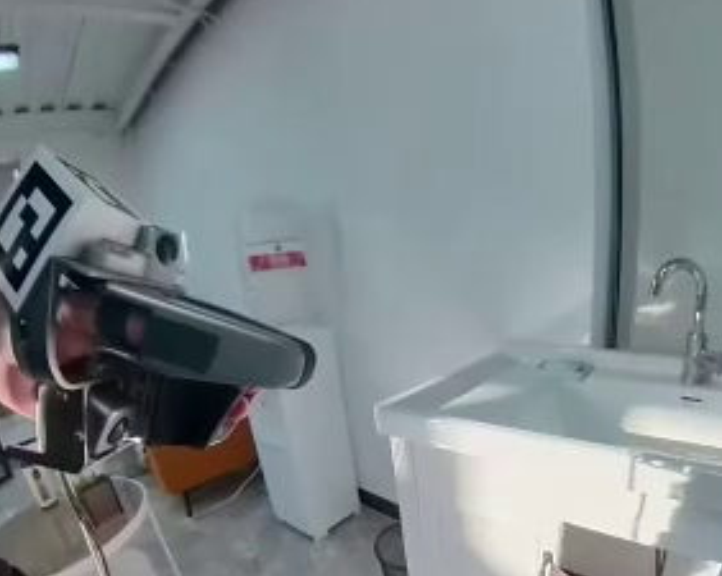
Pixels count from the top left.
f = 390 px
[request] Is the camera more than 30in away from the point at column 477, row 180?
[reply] Yes
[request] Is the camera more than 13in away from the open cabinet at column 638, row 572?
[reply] Yes
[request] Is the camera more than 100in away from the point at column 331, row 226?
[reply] No
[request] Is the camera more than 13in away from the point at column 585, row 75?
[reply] Yes
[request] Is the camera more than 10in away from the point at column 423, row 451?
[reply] Yes
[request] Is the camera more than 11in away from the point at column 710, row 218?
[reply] Yes
